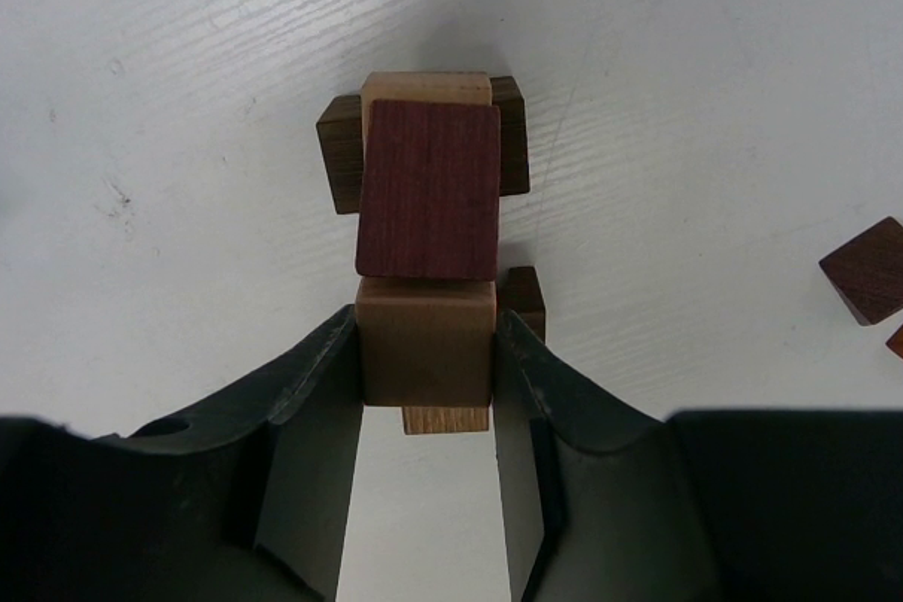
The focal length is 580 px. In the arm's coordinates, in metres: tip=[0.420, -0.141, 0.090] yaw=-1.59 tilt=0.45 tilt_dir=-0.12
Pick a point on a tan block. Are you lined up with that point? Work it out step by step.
Tan block: at (425, 333)
Spot straight below the gripper: (430, 319)
Gap right in the picture ≈ -0.001 m
Gap up in the picture ≈ 0.010 m, ignoring height (the point only appears below the landing spot because of the viewpoint)
Picture right, in the arm's axes = (cos(yaw), sin(yaw)) = (cos(-1.59), sin(-1.59)) = (-0.019, -1.000)
Picture up, in the arm's axes = (-sin(yaw), cos(yaw)) = (1.000, -0.019)
Move = gap right × picture right + gap up × picture up = -0.001 × (-0.019, -1.000) + 0.010 × (1.000, -0.019) = (0.010, 0.001) m
New position = tip + move = (0.420, -0.141) + (0.010, 0.001) = (0.430, -0.140) m
Length of the move = √(0.010² + 0.001²) = 0.010 m
Lined up (within 0.02 m)? 0.010 < 0.02, so yes
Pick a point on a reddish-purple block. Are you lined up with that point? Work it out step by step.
Reddish-purple block: at (432, 155)
Spot straight below the gripper: (430, 319)
Gap right in the picture ≈ 0.001 m
Gap up in the picture ≈ 0.044 m
Picture right, in the arm's axes = (cos(yaw), sin(yaw)) = (cos(-1.59), sin(-1.59)) = (-0.019, -1.000)
Picture up, in the arm's axes = (-sin(yaw), cos(yaw)) = (1.000, -0.019)
Move = gap right × picture right + gap up × picture up = 0.001 × (-0.019, -1.000) + 0.044 × (1.000, -0.019) = (0.044, -0.002) m
New position = tip + move = (0.420, -0.141) + (0.044, -0.002) = (0.464, -0.143) m
Length of the move = √(0.044² + (-0.002)²) = 0.044 m
Lined up (within 0.02 m)? 0.044 ≥ 0.02, so no
